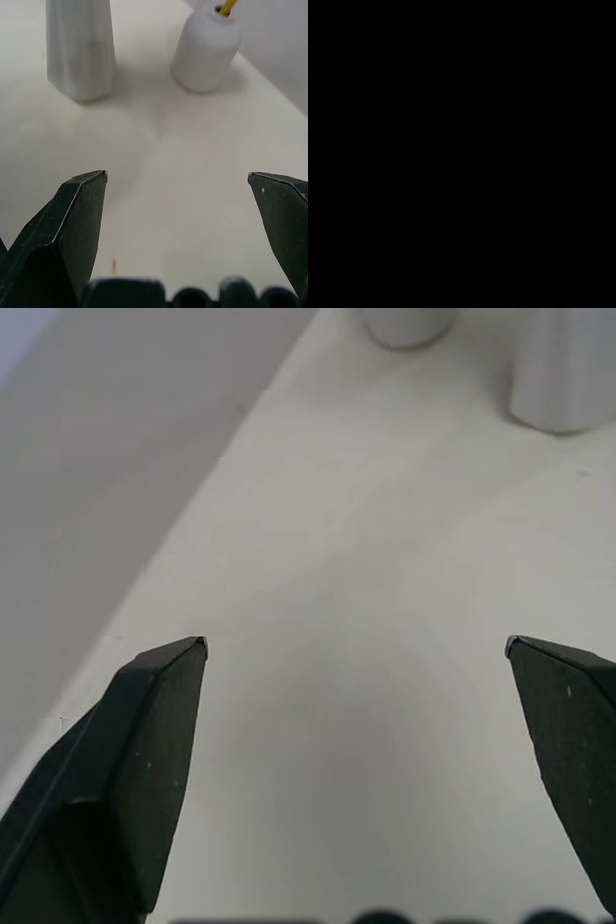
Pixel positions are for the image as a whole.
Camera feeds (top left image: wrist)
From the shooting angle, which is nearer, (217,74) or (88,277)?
(88,277)

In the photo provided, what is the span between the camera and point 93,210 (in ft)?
0.275

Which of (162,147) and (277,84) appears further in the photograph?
(277,84)

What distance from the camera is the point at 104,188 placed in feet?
0.339

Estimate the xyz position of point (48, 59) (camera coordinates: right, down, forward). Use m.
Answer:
(-0.115, -0.104, 0.276)

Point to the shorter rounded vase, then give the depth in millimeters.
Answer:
(206, 48), 294 millimeters

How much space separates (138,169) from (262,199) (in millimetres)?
207

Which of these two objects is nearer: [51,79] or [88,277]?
[88,277]

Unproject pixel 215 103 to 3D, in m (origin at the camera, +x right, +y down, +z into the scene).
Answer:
(0.090, -0.075, 0.371)

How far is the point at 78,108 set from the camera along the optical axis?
31.5 cm

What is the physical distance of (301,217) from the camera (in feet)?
0.227

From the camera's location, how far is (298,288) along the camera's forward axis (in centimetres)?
7.1

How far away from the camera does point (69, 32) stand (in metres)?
0.223

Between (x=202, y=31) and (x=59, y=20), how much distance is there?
6.32 inches

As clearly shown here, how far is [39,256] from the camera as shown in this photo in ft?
0.186

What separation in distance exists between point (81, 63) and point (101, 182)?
19.7cm

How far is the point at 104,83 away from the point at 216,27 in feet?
0.481

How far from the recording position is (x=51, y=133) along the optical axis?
0.292 metres
